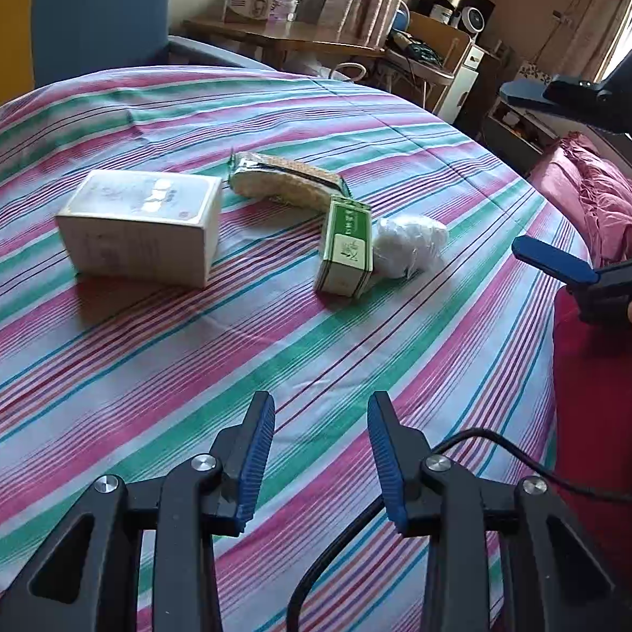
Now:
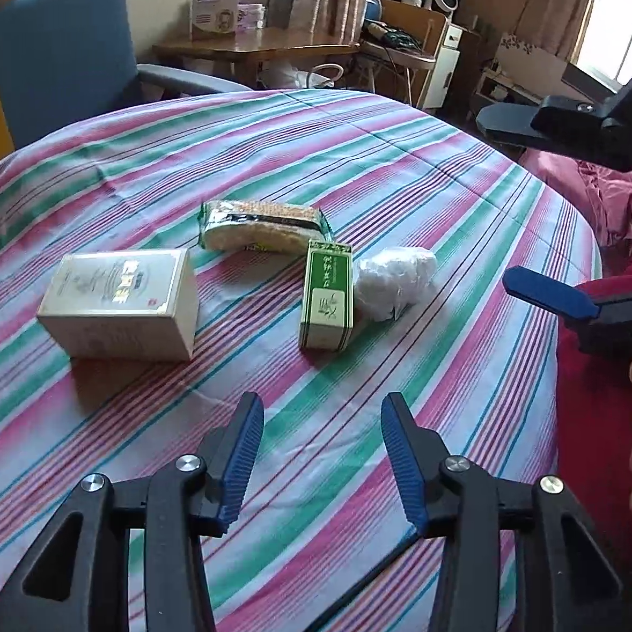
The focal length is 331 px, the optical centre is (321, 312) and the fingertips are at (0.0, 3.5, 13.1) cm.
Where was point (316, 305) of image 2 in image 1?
[338, 247]
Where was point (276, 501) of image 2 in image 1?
[280, 433]
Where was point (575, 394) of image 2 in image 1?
[572, 367]
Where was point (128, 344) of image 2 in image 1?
[145, 260]
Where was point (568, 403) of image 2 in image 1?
[566, 377]
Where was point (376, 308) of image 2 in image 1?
[392, 264]
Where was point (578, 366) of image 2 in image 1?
[575, 342]
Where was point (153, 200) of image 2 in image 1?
[180, 147]
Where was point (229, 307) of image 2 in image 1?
[248, 246]
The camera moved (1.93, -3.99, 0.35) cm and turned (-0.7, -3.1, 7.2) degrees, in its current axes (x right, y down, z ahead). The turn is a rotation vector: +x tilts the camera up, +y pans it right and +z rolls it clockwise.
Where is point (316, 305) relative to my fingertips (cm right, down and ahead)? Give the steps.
Match in image 1: (338, 247)
Lens distortion: small
Corrected for the turn = (338, 247) rotated by (0.7, 3.1, -7.2) degrees = (347, 240)
Disparity in y = 240 - 305 = -65 px
Pixels from centre = 240 - 312 = -72 px
Depth = (focal length * move down - pixels from centre * move ahead) / disparity = (331 * (-3.99) - (-72) * 0.35) / (-65) = (-1320.69 - (-25.2)) / (-65) = -1295.49 / (-65) = 19.9 cm
Right of the camera = (x - centre x) * depth / focal length = (316 - 321) * 19.9 / 331 = -0.3 cm
Down from the camera = (y - centre y) * depth / focal length = (305 - 312) * 19.9 / 331 = -0.4 cm
From the fingertips = (right, down, depth) - fingertips = (-0.3, -0.4, 19.9) - (0.0, 3.5, 13.1) = (-0.3, -3.9, 6.8) cm
Is that point where the fingertips would close? no
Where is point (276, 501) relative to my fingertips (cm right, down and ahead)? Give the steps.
Match in image 1: (280, 433)
Lens distortion: too large to triangulate
Depth ≈ 15.5 cm
Right of the camera ≈ -2.4 cm
Down from the camera ≈ 10.1 cm
From the fingertips = (right, down, depth) - fingertips = (-2.4, 10.1, 15.5) - (0.0, 3.5, 13.1) = (-2.4, 6.6, 2.4) cm
Is that point where the fingertips would close? no
